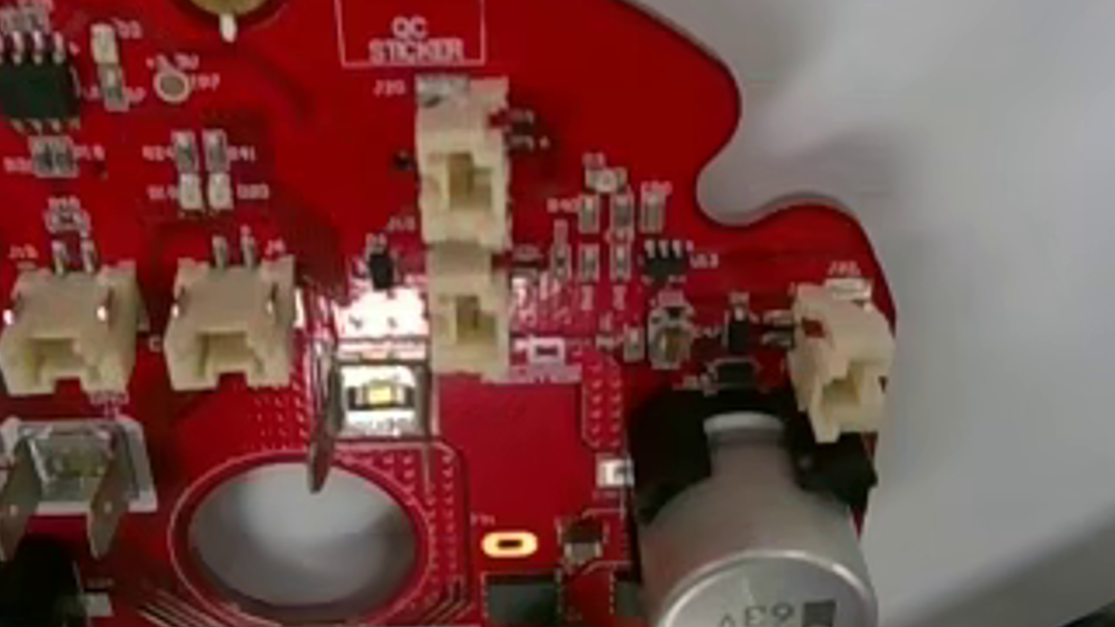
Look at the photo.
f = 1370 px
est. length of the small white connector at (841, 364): 0.01 metres.
